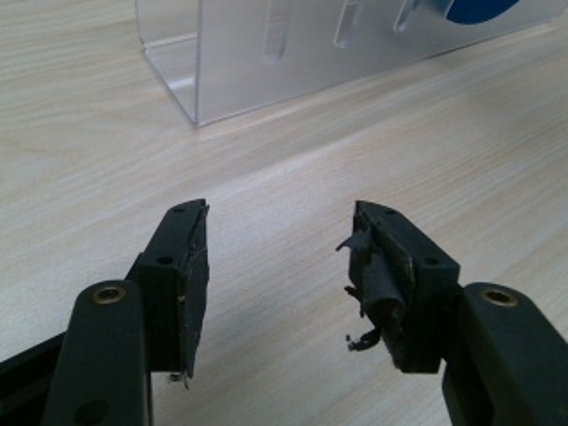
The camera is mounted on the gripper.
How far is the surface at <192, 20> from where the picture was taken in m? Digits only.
0.201
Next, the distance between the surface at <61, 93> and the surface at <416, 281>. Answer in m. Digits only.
0.177
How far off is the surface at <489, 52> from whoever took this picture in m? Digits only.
0.264
